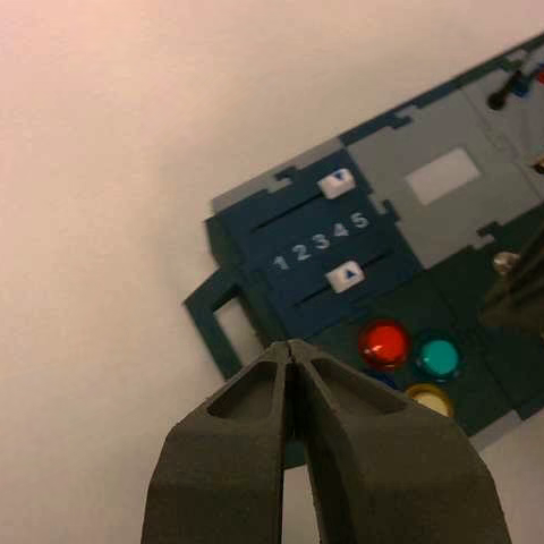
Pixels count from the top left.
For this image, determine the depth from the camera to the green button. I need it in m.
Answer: 0.306 meters
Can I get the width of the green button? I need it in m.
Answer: 0.025 meters
